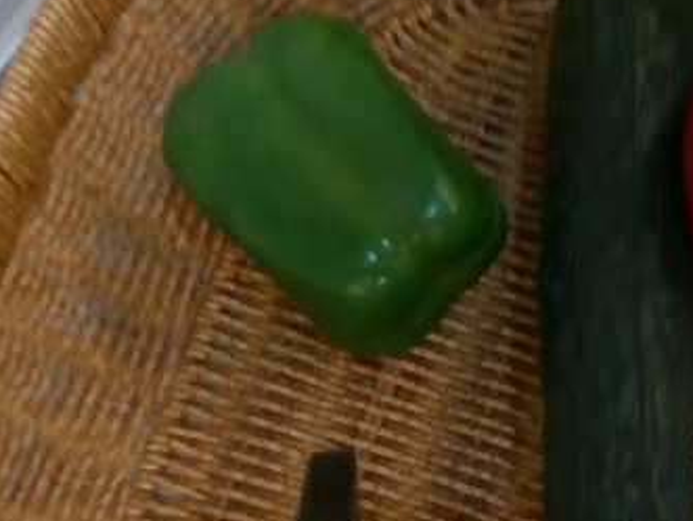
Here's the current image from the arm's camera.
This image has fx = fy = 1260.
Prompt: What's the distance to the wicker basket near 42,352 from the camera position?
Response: 34.7 cm.

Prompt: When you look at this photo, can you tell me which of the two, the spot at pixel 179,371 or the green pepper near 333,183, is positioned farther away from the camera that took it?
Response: The spot at pixel 179,371 is further.

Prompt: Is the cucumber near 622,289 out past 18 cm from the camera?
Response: yep

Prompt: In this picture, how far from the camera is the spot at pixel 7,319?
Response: Close to 33.6 cm.

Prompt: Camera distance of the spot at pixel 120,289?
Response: About 36.1 cm.

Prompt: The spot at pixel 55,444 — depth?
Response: 35.0 cm.

